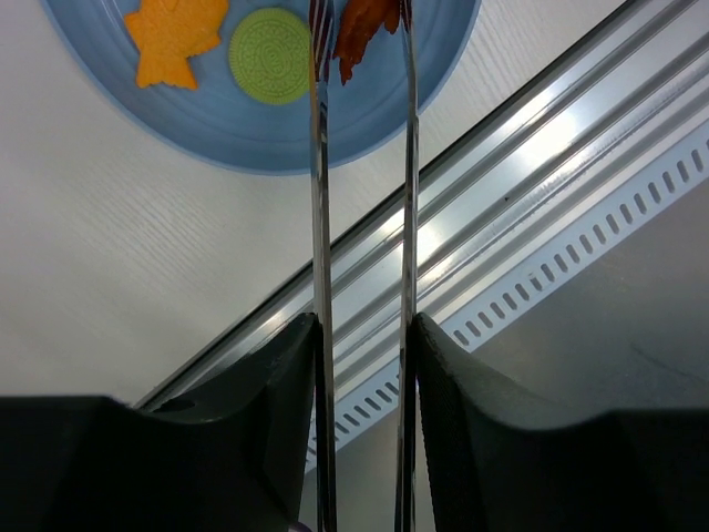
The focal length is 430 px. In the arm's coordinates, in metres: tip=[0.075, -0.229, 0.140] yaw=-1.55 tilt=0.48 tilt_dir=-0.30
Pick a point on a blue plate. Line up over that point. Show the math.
Blue plate: at (277, 140)
Going straight down, the gripper lands at: (330, 214)
Gap right in the image ~ -0.028 m
Gap up in the image ~ 0.047 m
Image right, in the arm's axes = (cos(yaw), sin(yaw)) = (cos(-1.55), sin(-1.55)) = (0.021, -1.000)
Image up, in the arm's axes = (-sin(yaw), cos(yaw)) = (1.000, 0.021)
Move = gap right * image right + gap up * image up = -0.028 * (0.021, -1.000) + 0.047 * (1.000, 0.021) = (0.046, 0.029) m
Goal = tip + move = (0.075, -0.229) + (0.046, 0.029) = (0.121, -0.200) m
Distance to move = sqrt(0.046**2 + 0.029**2) = 0.054 m
Lined up before moving (within 0.02 m)? 0.054 >= 0.02, so no
